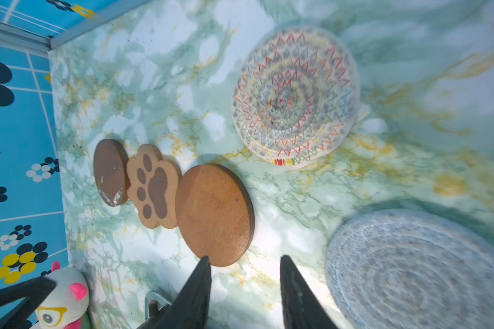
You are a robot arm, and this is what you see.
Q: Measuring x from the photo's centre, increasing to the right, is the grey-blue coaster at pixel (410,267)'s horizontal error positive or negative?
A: positive
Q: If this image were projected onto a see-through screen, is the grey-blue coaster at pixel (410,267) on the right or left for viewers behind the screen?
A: left
